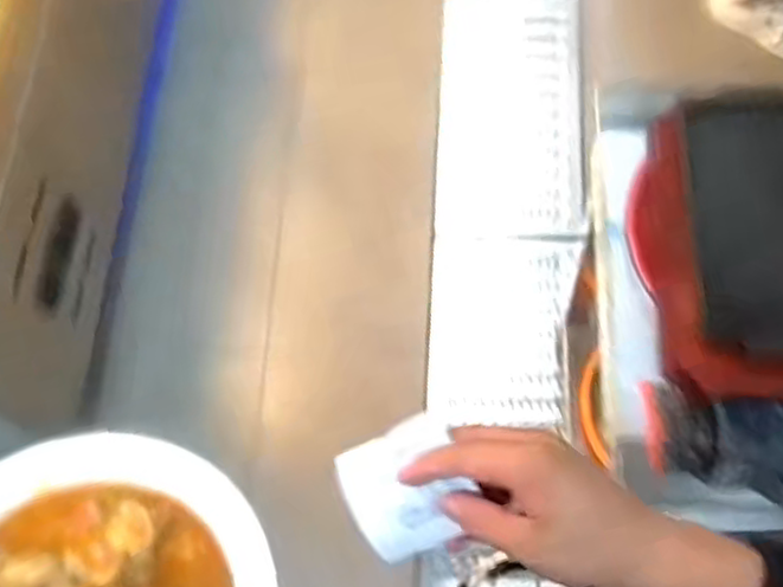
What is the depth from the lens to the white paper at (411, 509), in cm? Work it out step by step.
Edges: (381, 435), (439, 550)
True size across the line of sight ≈ 7.3 cm
Apparent size = √((439 − 381)² + (550 − 435)²) = 129 px
Focal length ≈ 820 px
Depth = focal length × true size ÷ apparent size = 820 × 7.3 ÷ 129 = 46.4 cm
